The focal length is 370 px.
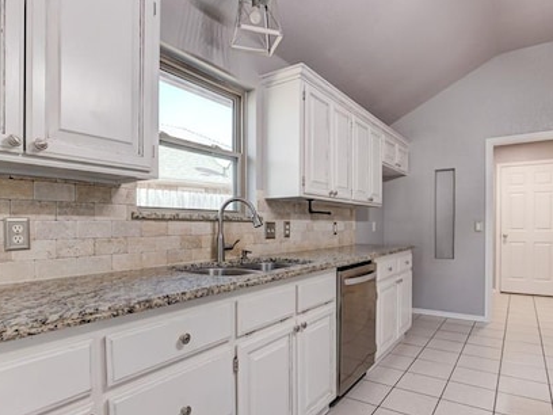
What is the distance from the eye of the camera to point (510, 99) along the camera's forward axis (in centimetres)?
403

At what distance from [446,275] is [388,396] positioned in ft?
7.93

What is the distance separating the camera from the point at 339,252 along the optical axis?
9.15 ft

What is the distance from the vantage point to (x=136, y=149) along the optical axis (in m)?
1.47

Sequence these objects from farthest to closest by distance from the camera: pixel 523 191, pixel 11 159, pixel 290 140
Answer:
pixel 523 191 → pixel 290 140 → pixel 11 159

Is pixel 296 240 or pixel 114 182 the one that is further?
pixel 296 240

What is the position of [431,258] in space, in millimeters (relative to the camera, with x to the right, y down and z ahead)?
(1914, 629, 4423)

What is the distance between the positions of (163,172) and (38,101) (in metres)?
0.91

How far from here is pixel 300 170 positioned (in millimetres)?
2462

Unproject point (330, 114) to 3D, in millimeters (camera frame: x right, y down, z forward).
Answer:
(413, -703, 2794)

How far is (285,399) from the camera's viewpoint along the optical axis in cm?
170

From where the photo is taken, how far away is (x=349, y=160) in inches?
121

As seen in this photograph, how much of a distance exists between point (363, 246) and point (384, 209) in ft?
4.11

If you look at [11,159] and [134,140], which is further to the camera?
[134,140]

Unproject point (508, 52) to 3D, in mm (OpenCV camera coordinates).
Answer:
(2589, -1718, 4045)

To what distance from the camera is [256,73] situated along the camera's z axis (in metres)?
2.59

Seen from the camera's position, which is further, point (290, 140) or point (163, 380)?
point (290, 140)

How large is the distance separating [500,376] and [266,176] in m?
2.26

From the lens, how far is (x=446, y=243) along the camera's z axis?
4.34 metres

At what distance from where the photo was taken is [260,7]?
6.22ft

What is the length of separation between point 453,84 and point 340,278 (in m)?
3.31

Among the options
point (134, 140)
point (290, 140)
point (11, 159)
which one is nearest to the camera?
point (11, 159)

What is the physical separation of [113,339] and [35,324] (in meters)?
0.23
